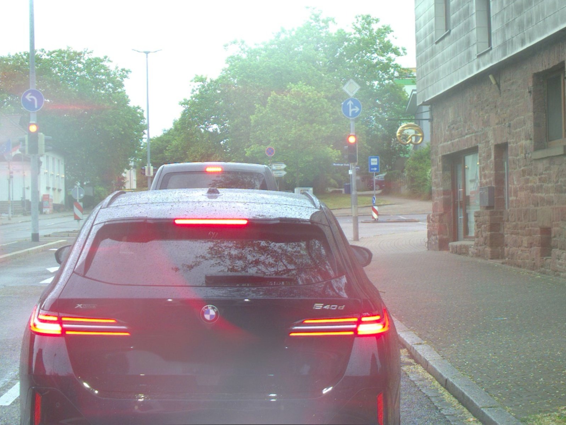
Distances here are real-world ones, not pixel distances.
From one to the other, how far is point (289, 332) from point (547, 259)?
551 inches

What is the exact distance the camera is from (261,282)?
5298mm

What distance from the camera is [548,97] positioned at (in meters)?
19.1

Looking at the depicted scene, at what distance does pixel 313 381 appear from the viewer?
5.27m

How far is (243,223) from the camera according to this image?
17.4ft

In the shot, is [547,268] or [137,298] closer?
[137,298]

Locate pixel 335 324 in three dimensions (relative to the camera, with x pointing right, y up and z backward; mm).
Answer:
(231, -490, -5377)

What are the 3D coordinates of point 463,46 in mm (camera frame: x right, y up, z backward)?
(3492, 3181, -23508)

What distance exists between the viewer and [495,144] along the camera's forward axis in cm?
2230

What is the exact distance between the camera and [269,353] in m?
5.27

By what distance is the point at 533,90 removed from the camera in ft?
64.3

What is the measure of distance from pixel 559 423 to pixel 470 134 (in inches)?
676

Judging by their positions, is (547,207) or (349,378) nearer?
(349,378)

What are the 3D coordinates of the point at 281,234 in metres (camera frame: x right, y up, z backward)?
(-0.01, -0.10, -5.34)

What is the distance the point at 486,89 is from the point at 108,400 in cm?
1832

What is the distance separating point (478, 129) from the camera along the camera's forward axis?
77.5 feet

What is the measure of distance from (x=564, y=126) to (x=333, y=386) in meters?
14.3

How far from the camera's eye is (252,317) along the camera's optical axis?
5279 millimetres

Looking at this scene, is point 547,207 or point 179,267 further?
point 547,207

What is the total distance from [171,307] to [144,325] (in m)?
0.14

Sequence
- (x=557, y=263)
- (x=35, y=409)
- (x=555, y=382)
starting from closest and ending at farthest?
(x=35, y=409)
(x=555, y=382)
(x=557, y=263)

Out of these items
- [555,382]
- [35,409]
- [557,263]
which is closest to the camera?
[35,409]

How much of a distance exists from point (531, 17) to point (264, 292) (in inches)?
563
